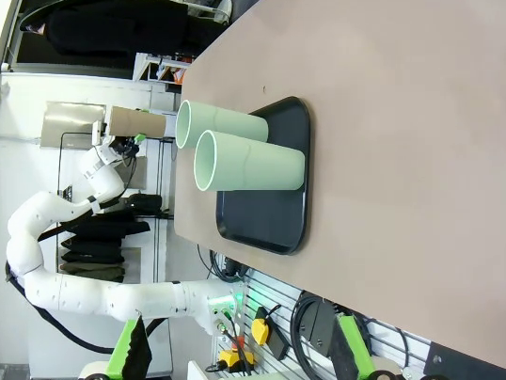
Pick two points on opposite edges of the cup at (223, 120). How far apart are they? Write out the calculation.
True size ≈ 16.2 cm
Edge pixels: (176, 124), (262, 118)
Size in pixels = sqrt((262 - 176)^2 + (124 - 118)^2) = 86 px
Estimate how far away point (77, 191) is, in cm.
390.5
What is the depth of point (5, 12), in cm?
288.2
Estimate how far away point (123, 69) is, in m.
3.966
